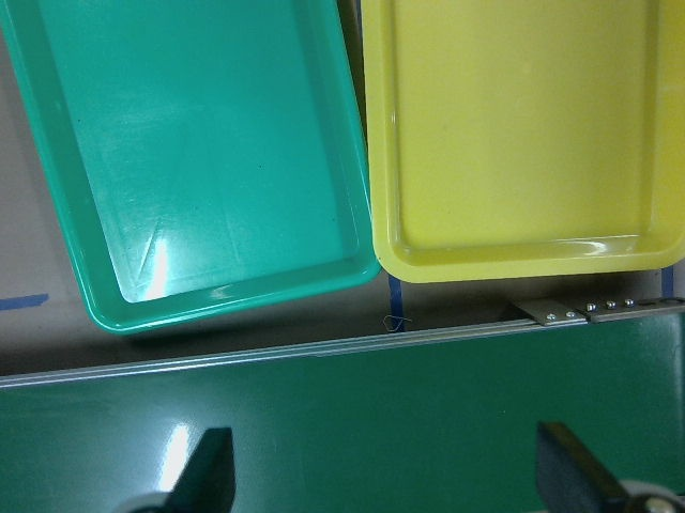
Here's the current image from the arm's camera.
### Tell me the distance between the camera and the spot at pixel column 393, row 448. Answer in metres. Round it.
0.38 m

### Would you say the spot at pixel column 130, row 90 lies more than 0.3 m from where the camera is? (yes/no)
Yes

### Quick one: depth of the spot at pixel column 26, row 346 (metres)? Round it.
0.44 m

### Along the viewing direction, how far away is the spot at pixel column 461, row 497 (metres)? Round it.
0.38 m

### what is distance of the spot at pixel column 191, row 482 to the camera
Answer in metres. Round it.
0.11 m

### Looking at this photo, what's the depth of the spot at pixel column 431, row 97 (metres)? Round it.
0.40 m

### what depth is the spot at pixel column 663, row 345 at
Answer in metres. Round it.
0.37 m

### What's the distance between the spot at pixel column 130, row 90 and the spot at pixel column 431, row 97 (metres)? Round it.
0.24 m

